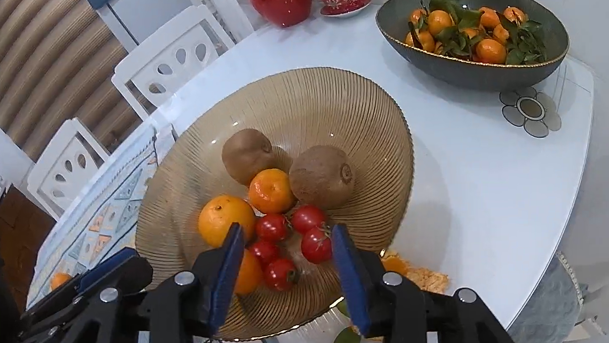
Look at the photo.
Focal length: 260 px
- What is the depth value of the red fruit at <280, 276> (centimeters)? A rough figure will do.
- 19 centimeters.
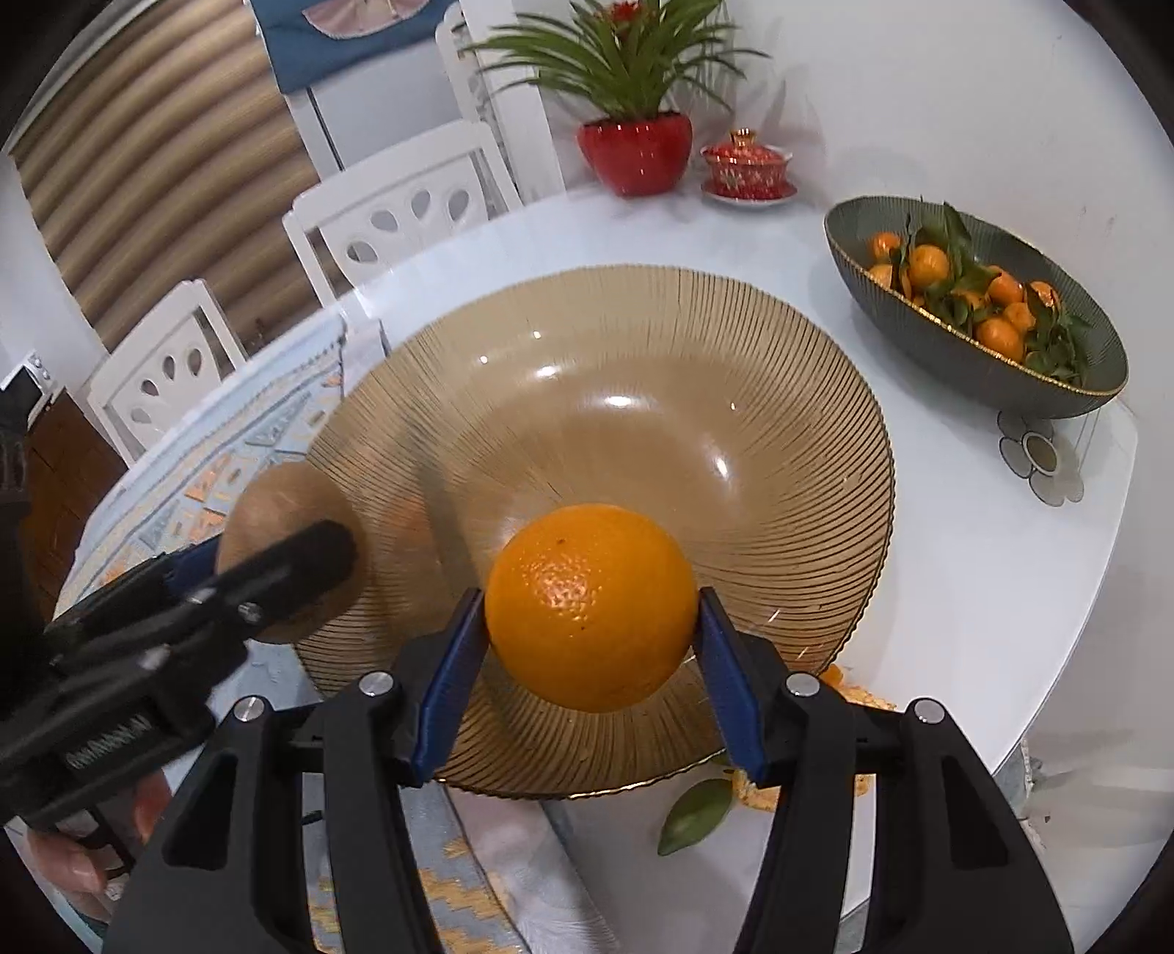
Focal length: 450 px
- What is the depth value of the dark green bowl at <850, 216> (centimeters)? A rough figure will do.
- 28 centimeters.
